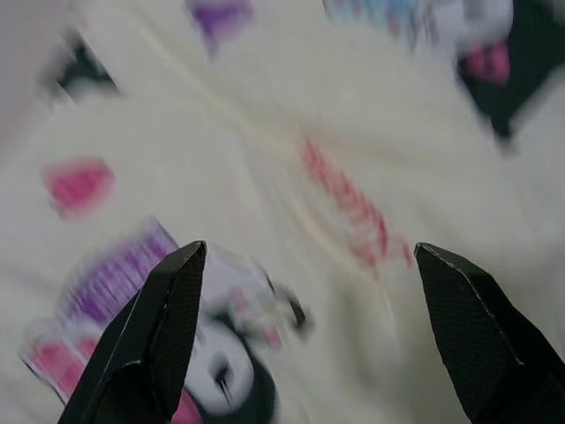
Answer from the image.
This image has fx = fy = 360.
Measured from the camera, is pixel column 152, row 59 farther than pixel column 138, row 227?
Yep

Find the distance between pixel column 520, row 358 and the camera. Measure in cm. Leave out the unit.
6.5

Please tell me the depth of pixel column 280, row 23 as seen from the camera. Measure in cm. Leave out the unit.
37.6

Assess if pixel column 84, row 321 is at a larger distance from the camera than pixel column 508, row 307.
Yep

